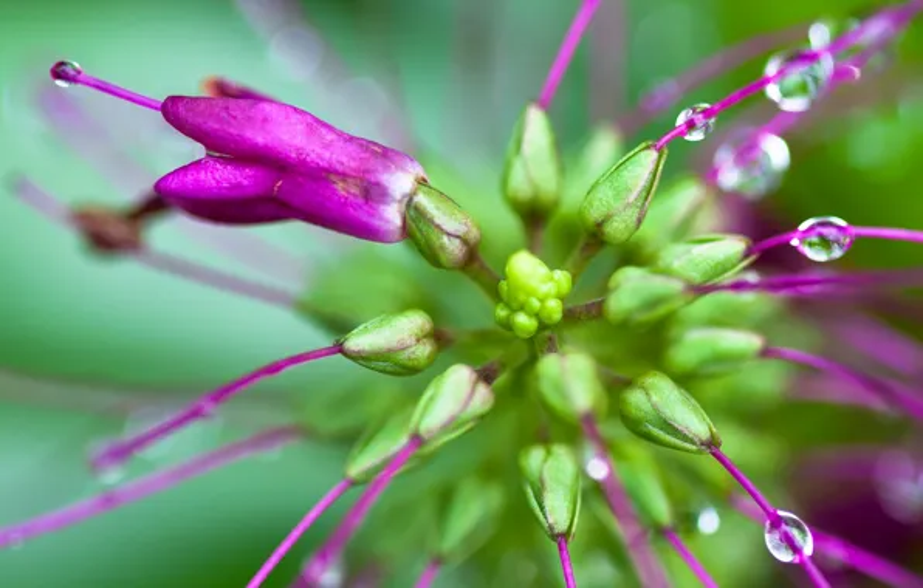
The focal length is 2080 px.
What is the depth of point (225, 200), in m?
0.091
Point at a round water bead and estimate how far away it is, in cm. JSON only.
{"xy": [751, 163], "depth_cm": 10.2}
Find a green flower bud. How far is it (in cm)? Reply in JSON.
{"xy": [531, 166], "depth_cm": 9.8}
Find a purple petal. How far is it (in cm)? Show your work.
Pixel: (282, 136)
Opposite edges: (161, 109), (422, 174)
Size in pixels = √((422 - 161)² + (174 - 109)²) = 269 px
Actual size ≈ 1.2 cm
Distance from the camera = focal length × actual size / size in pixels = 2080 × 1.2 / 269 = 9.3 cm
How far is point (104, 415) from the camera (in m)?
0.126
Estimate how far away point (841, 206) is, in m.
0.129
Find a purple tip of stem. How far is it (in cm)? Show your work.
Pixel: (200, 410)
Opposite edges: (95, 466), (339, 345)
Size in pixels = √((339 - 95)² + (466 - 345)²) = 272 px
Actual size ≈ 1.3 cm
Distance from the camera = focal length × actual size / size in pixels = 2080 × 1.3 / 272 = 9.9 cm
